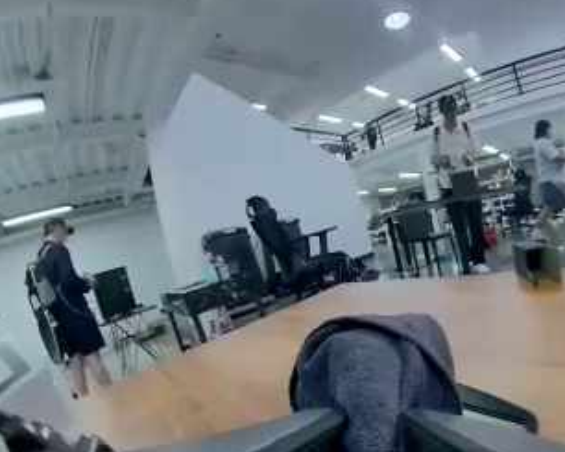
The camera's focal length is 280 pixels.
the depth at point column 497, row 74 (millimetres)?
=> 4521
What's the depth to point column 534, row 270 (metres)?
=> 0.462
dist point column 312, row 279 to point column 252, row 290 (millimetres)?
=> 706
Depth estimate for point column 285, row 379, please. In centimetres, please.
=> 42.1
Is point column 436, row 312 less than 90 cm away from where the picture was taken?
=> yes
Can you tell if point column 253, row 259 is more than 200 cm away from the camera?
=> yes
